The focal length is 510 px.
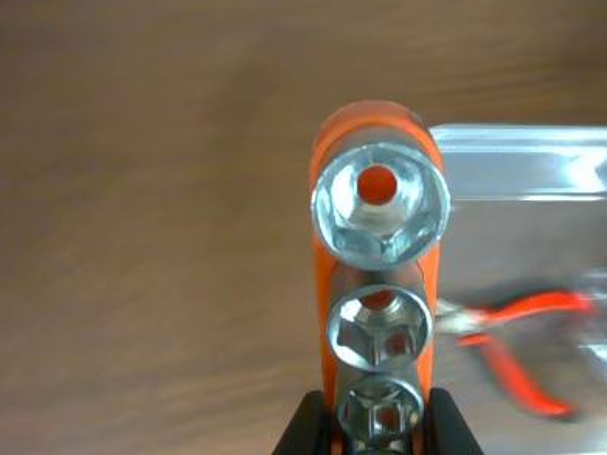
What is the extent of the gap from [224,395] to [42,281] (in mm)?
119

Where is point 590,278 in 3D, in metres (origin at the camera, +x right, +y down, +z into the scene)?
(0.177, 0.032, 0.287)

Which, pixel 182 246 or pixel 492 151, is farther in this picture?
pixel 182 246

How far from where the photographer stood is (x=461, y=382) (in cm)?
28.4

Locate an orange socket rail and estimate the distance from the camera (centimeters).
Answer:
[379,316], 6.9 centimeters

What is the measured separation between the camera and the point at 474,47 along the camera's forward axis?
31.2cm

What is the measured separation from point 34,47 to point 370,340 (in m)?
0.32

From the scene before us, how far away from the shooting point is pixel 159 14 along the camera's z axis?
0.32m

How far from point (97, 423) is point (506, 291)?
243 millimetres

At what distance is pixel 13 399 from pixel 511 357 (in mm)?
279

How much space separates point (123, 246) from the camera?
0.30 m

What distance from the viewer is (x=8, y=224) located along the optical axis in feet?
1.01

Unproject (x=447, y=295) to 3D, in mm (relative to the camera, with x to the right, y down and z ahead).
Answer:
(86, 41, 290)

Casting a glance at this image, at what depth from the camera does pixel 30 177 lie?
0.31m

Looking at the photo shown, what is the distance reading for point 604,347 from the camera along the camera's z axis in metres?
0.27

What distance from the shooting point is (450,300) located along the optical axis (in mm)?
290

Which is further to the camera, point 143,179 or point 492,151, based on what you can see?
point 143,179
